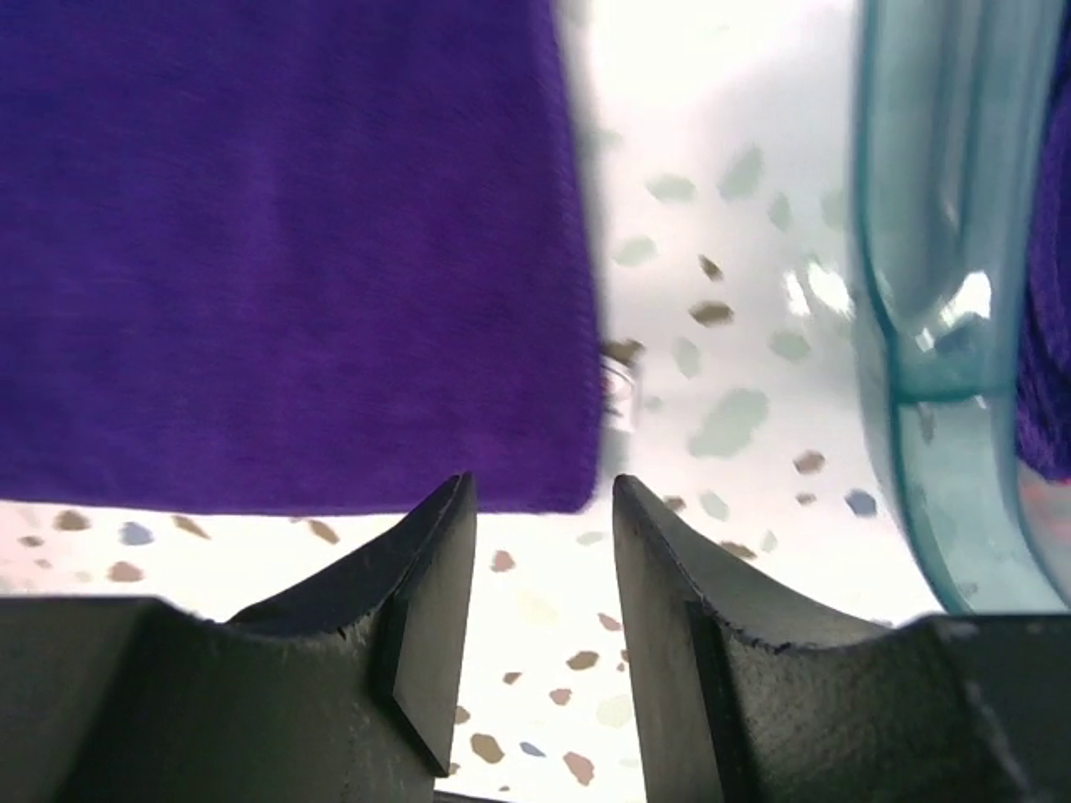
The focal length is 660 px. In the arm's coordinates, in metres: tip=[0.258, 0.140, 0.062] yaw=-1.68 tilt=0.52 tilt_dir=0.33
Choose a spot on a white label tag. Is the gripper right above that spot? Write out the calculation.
White label tag: pixel (620, 377)
Going straight down, the gripper lands at: (585, 404)
Error right in the image ≈ 0.009 m
Error up in the image ≈ 0.008 m
Image right, in the arm's axes = (cos(yaw), sin(yaw)) = (cos(-1.68), sin(-1.68)) = (-0.109, -0.994)
Image up, in the arm's axes = (-sin(yaw), cos(yaw)) = (0.994, -0.109)
Move = error right × image right + error up × image up = 0.009 × (-0.109, -0.994) + 0.008 × (0.994, -0.109) = (0.007, -0.010) m
Goal = tip + move = (0.258, 0.140) + (0.007, -0.010) = (0.265, 0.130) m
Distance to move = √(0.007² + (-0.010)²) = 0.012 m
Lined up (within 0.02 m)? 0.012 < 0.02, so yes
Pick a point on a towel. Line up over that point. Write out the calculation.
Towel: pixel (295, 271)
Going straight down, the gripper lands at: (585, 404)
Error right in the image ≈ -0.087 m
Error up in the image ≈ 0.036 m
Image right, in the arm's axes = (cos(yaw), sin(yaw)) = (cos(-1.68), sin(-1.68)) = (-0.109, -0.994)
Image up, in the arm's axes = (-sin(yaw), cos(yaw)) = (0.994, -0.109)
Move = error right × image right + error up × image up = -0.087 × (-0.109, -0.994) + 0.036 × (0.994, -0.109) = (0.045, 0.083) m
Goal = tip + move = (0.258, 0.140) + (0.045, 0.083) = (0.303, 0.223) m
Distance to move = √(0.045² + 0.083²) = 0.094 m
Lined up to begin with (within 0.02 m)? 0.094 ≥ 0.02, so no
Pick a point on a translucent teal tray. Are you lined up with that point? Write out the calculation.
Translucent teal tray: pixel (958, 283)
Going straight down, the gripper lands at: (585, 404)
Error right in the image ≈ 0.064 m
Error up in the image ≈ 0.057 m
Image right, in the arm's axes = (cos(yaw), sin(yaw)) = (cos(-1.68), sin(-1.68)) = (-0.109, -0.994)
Image up, in the arm's axes = (-sin(yaw), cos(yaw)) = (0.994, -0.109)
Move = error right × image right + error up × image up = 0.064 × (-0.109, -0.994) + 0.057 × (0.994, -0.109) = (0.050, -0.070) m
Goal = tip + move = (0.258, 0.140) + (0.050, -0.070) = (0.308, 0.070) m
Distance to move = √(0.050² + (-0.070)²) = 0.086 m
Lined up (within 0.02 m)? 0.086 ≥ 0.02, so no
